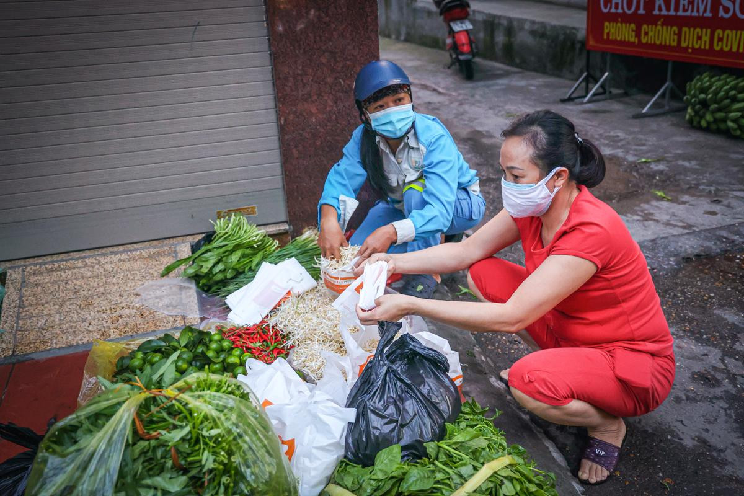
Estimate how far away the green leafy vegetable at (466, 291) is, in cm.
413.3
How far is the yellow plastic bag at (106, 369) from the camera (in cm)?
260.0
